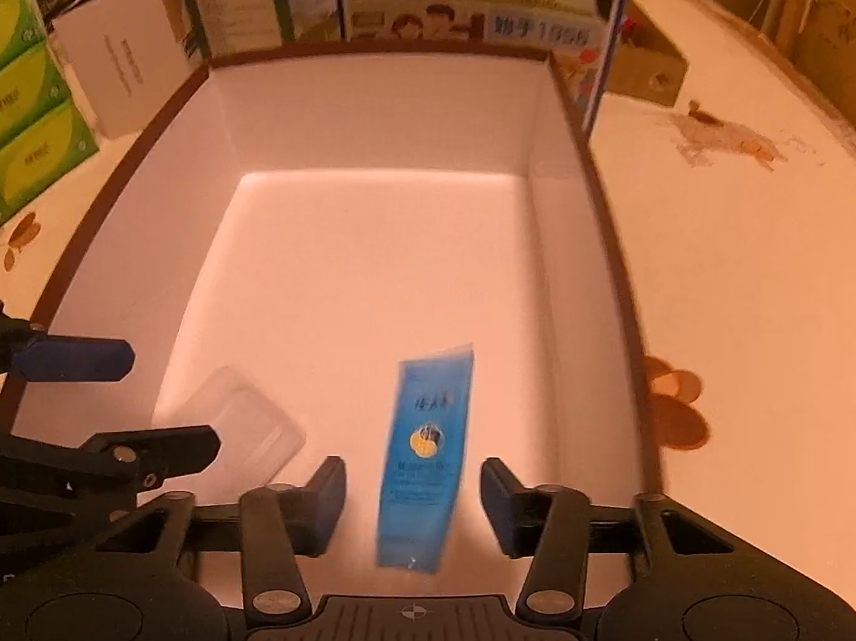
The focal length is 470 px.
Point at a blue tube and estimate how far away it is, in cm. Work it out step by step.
Location: (426, 452)
Opposite edges: (387, 451), (463, 463)
Apparent size = √((463 − 387)² + (463 − 451)²) = 77 px
Real size ≈ 3.8 cm
Distance = focal length × real size ÷ apparent size = 470 × 3.8 ÷ 77 = 23.2 cm
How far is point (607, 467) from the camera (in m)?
0.158
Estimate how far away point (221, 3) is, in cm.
33.6
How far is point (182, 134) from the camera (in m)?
0.255
